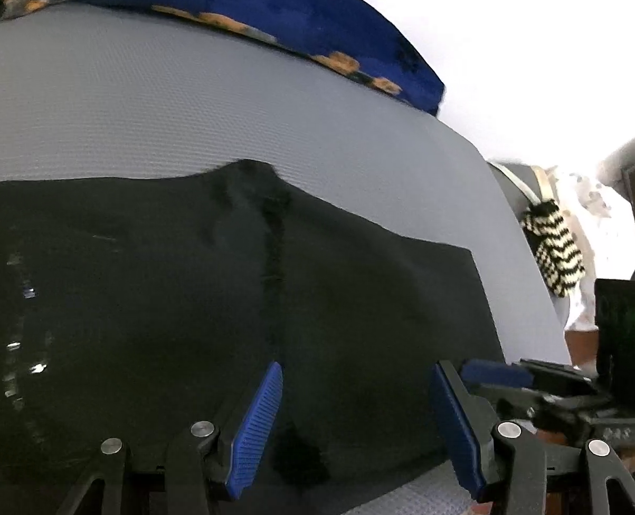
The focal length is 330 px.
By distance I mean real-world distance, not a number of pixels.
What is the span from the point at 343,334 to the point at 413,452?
3.85 inches

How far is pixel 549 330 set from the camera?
436mm

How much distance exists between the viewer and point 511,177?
79.1cm

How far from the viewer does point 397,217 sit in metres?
0.329

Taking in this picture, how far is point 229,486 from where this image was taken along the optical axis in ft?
0.196

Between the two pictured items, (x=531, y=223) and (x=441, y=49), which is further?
(x=531, y=223)

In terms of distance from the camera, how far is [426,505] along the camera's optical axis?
169 mm

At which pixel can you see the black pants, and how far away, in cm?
(152, 304), 15.1 cm

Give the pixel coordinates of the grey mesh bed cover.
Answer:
(142, 98)

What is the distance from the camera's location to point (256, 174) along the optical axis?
0.231 meters

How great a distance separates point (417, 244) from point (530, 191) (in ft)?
2.358

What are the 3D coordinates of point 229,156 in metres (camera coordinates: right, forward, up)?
(-0.071, 0.244, 0.081)

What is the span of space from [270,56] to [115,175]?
284 millimetres

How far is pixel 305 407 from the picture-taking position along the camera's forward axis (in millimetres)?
168

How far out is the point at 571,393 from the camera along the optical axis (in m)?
0.171

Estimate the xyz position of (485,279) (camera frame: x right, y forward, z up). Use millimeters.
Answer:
(217, 380, -26)

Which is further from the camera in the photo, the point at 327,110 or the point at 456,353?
the point at 327,110

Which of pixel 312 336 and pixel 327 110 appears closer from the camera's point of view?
pixel 312 336

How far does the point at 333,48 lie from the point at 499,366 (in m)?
0.437
